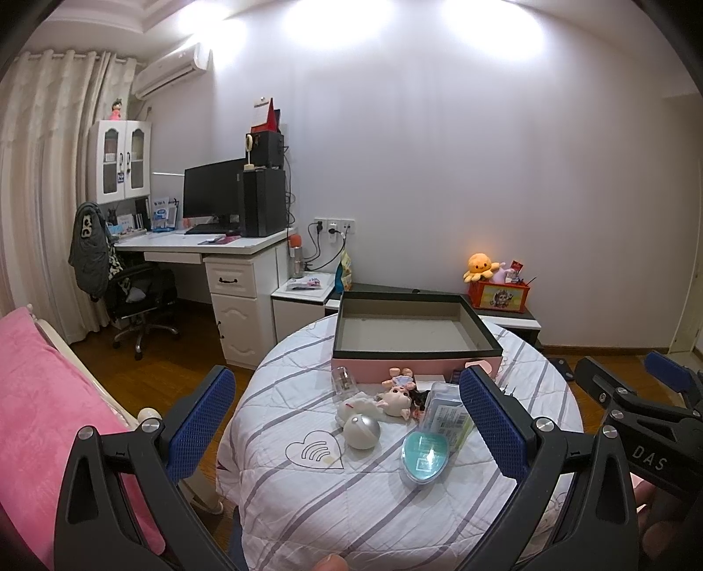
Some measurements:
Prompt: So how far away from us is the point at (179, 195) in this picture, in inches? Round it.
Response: 70 inches

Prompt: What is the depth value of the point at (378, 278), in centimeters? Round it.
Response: 166 centimeters

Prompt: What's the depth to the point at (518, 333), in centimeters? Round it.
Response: 120 centimeters

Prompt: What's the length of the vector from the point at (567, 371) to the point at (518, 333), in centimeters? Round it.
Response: 69 centimeters

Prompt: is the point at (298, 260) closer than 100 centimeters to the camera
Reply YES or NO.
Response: NO

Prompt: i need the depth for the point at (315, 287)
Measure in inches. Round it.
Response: 58 inches

